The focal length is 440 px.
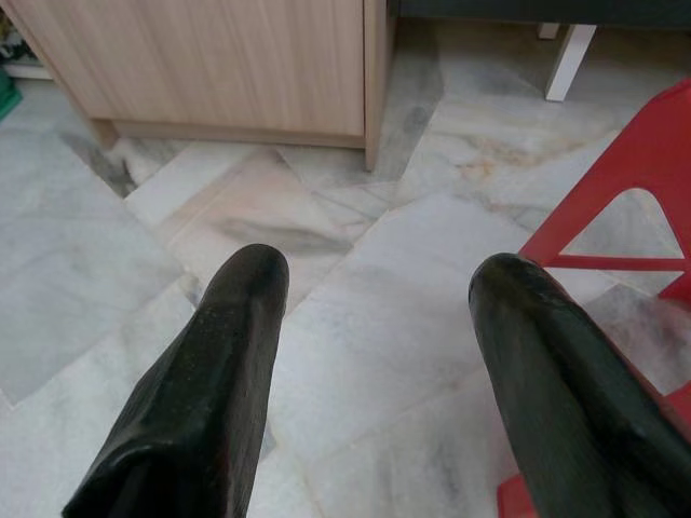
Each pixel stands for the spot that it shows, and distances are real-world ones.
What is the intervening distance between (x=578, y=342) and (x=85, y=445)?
0.708m

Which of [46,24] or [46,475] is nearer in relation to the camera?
[46,475]

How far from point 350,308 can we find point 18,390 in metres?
0.505

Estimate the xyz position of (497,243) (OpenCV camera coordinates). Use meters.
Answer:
(0.252, -0.028, 0.747)

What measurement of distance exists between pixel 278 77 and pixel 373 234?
0.977ft

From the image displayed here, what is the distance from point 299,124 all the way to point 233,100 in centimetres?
11.7

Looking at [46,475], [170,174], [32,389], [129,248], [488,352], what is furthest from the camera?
[170,174]

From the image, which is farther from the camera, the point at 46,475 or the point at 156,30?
the point at 156,30

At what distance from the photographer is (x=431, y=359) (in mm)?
638

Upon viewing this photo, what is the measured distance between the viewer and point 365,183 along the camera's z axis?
32.49 inches

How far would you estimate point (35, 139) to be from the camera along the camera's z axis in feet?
3.025

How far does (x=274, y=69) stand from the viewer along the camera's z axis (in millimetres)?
678

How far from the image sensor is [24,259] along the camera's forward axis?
77.5cm

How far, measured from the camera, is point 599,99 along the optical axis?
0.923 meters

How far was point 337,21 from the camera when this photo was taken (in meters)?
0.596

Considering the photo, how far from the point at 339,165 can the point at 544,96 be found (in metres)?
0.474

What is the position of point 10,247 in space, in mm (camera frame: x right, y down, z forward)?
(-611, -22, 790)

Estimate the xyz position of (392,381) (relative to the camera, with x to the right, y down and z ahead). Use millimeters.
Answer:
(62, 173, 623)

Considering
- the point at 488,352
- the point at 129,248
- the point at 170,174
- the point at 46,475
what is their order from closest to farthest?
the point at 488,352 < the point at 46,475 < the point at 129,248 < the point at 170,174

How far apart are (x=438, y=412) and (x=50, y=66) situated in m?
0.834

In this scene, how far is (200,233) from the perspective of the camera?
0.779 metres

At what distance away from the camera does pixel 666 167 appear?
307 millimetres

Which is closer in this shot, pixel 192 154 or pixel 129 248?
pixel 129 248
